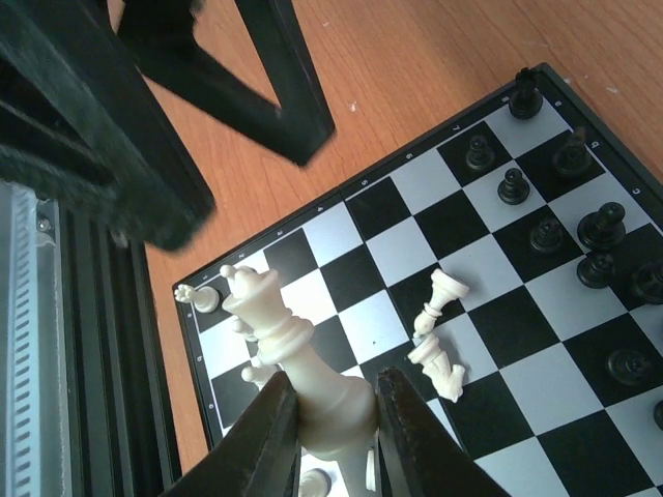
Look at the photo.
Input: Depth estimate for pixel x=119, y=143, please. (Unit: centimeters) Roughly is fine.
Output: 6 cm
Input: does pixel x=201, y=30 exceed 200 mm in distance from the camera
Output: yes
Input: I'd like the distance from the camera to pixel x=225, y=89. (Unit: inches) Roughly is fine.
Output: 4 in
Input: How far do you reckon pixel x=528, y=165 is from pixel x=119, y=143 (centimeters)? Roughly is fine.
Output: 21 cm
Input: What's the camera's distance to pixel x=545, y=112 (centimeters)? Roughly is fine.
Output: 22 cm
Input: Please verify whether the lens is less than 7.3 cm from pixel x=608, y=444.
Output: no
